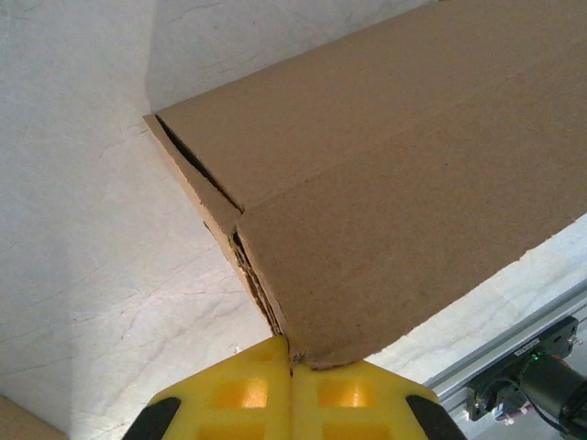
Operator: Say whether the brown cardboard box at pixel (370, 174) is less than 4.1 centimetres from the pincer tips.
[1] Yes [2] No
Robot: [2] No
